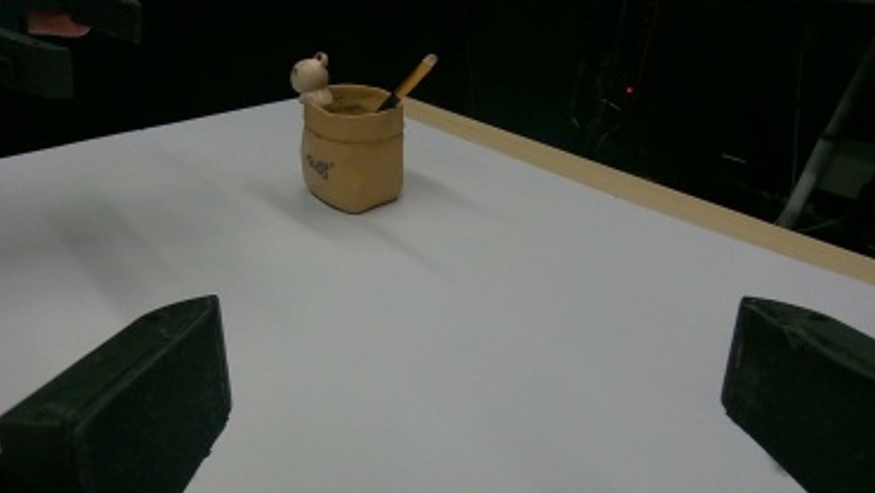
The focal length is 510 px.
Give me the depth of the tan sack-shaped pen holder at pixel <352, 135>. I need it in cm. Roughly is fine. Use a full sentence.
Relative to the camera, the tan sack-shaped pen holder at pixel <352, 135> sits at a depth of 35 cm.
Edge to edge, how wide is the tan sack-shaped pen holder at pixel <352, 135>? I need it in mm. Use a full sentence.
A gripper closing on the tan sack-shaped pen holder at pixel <352, 135> needs an opening of about 75 mm.
